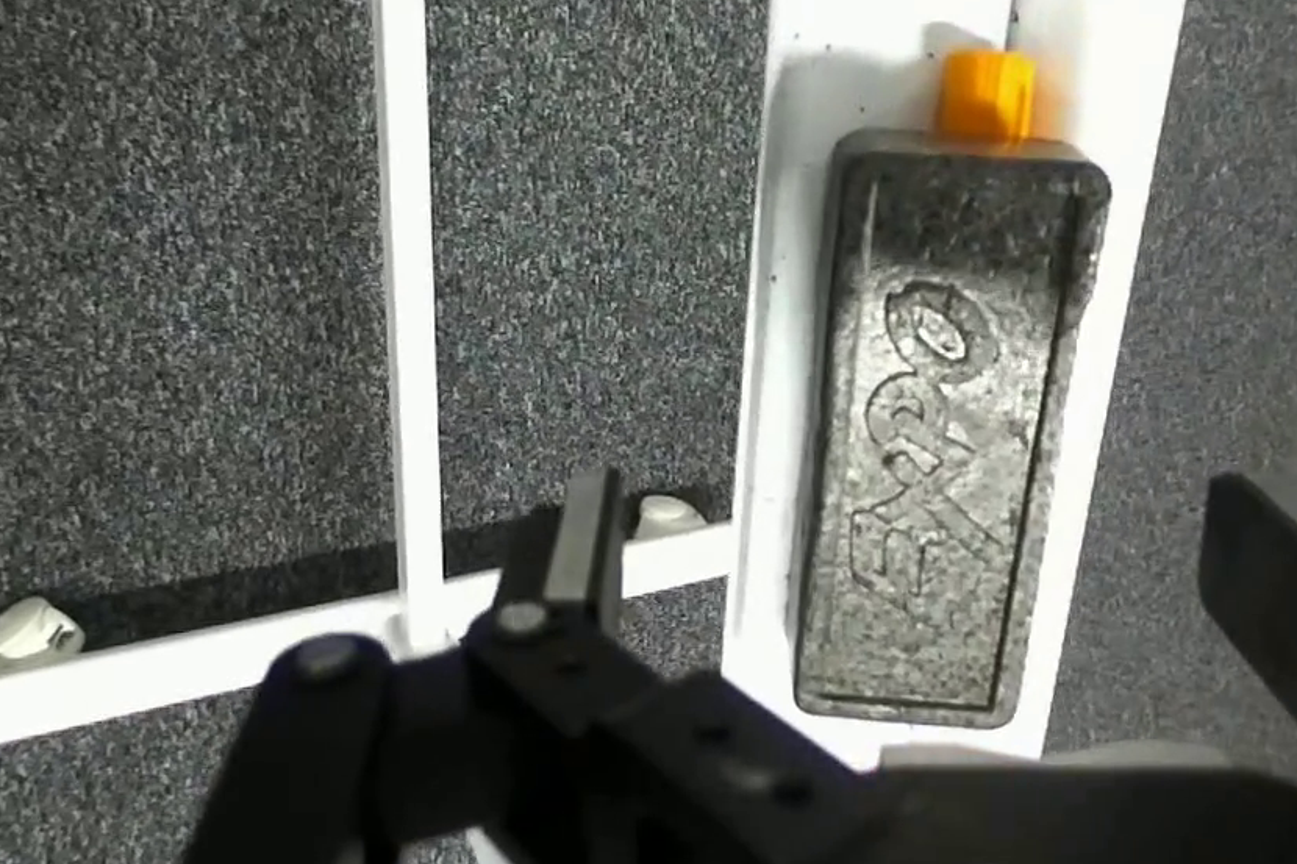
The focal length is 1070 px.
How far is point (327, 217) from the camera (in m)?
0.930
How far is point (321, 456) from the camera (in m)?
0.993
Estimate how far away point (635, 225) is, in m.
1.075
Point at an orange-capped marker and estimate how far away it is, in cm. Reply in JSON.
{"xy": [988, 77], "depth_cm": 22.5}
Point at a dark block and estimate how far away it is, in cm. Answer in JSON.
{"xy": [968, 222], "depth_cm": 20.1}
